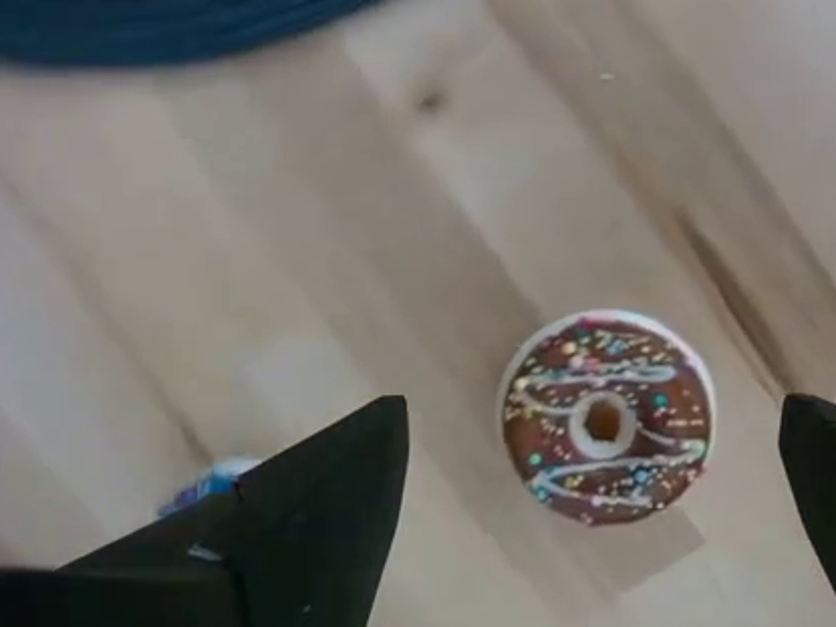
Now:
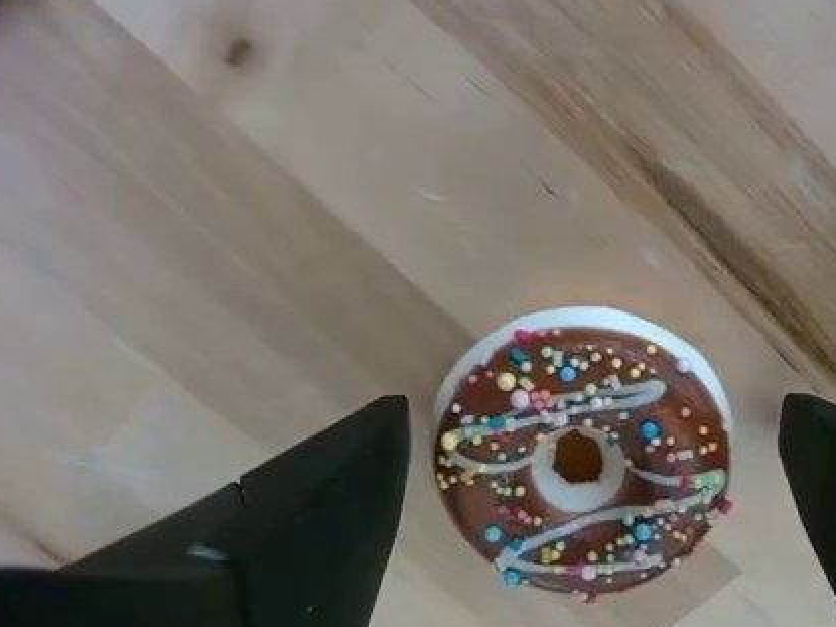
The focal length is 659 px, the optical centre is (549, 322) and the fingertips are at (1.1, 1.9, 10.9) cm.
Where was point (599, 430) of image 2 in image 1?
[623, 398]
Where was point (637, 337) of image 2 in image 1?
[661, 336]
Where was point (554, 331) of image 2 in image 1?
[608, 321]
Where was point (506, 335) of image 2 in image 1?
[574, 319]
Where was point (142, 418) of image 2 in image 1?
[288, 350]
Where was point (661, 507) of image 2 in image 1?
[657, 459]
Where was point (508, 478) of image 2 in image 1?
[554, 420]
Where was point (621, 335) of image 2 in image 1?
[651, 332]
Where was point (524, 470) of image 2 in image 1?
[566, 417]
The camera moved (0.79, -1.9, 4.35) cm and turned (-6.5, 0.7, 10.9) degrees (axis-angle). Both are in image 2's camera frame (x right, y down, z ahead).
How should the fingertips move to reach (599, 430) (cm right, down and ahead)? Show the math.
Match in image 1: (623, 398)
Lens distortion: small
Without the rotation = (623, 398) rotated by (6.5, -0.7, -10.9) degrees = (620, 309)
Parallax in y = 309 - 430 = -121 px
Pixels from centre = 309 - 322 = -13 px
Depth = (focal length * move down - pixels from centre * move ahead) / parallax = (659 * (-1.9) - (-13) * 4.35) / (-121) = (-1252.1 - (-56.55)) / (-121) = -1195.55 / (-121) = 9.9 cm
Right of the camera = (x - centre x) * depth / focal length = (599 - 549) * 9.9 / 659 = 0.8 cm
Down from the camera = (y - centre y) * depth / focal length = (430 - 322) * 9.9 / 659 = 1.6 cm
From the fingertips = (right, down, depth) - fingertips = (0.8, 1.6, 9.9) - (1.1, 1.9, 10.9) = (-0.3, -0.3, -1.0) cm
If I closed now, would that point be between the fingertips? yes
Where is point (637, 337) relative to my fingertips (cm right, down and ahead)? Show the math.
Match in image 1: (661, 336)
Lens distortion: small
Without the rotation = (661, 336) rotated by (6.5, -0.7, -10.9) degrees = (647, 241)
Parallax in y = 241 - 337 = -96 px
Pixels from centre = 241 - 322 = -81 px
Depth = (focal length * move down - pixels from centre * move ahead) / parallax = (659 * (-1.9) - (-81) * 4.35) / (-96) = (-1252.1 - (-352.35)) / (-96) = -899.75 / (-96) = 9.4 cm
Right of the camera = (x - centre x) * depth / focal length = (637 - 549) * 9.4 / 659 = 1.3 cm
Down from the camera = (y - centre y) * depth / focal length = (337 - 322) * 9.4 / 659 = 0.2 cm
From the fingertips = (right, down, depth) - fingertips = (1.3, 0.2, 9.4) - (1.1, 1.9, 10.9) = (0.2, -1.7, -1.5) cm
If I closed now, would that point be between the fingertips? no
